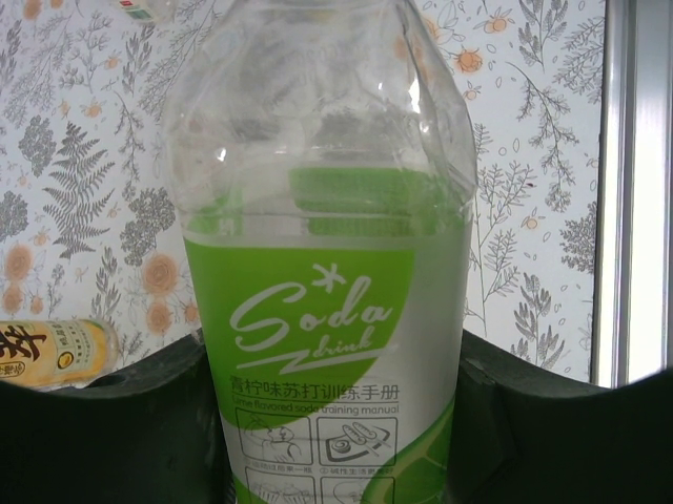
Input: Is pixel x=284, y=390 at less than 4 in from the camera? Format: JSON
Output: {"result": true}
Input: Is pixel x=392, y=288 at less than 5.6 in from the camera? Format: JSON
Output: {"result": true}
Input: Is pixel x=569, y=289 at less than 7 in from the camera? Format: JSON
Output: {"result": false}
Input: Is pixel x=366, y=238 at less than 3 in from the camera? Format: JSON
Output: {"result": true}
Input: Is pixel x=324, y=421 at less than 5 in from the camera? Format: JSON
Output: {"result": true}
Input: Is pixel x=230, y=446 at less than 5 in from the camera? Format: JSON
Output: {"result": true}
